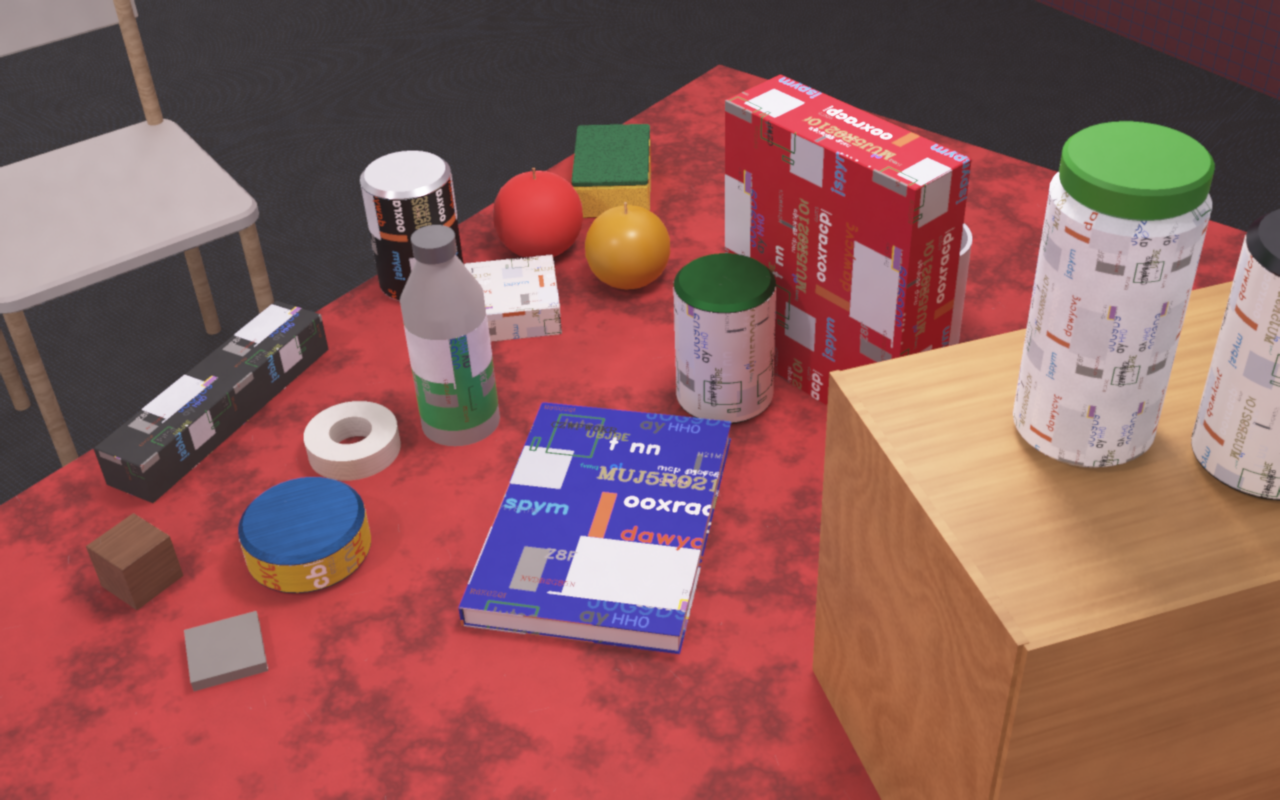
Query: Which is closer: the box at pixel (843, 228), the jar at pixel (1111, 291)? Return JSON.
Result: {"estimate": "jar"}
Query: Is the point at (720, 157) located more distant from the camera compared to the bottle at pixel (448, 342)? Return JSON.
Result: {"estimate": true}
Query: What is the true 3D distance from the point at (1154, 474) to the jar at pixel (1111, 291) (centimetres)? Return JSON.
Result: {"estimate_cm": 11.1}
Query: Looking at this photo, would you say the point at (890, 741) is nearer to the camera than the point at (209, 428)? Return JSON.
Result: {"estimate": true}
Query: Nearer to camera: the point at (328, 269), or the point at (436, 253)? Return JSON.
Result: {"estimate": "point at (436, 253)"}
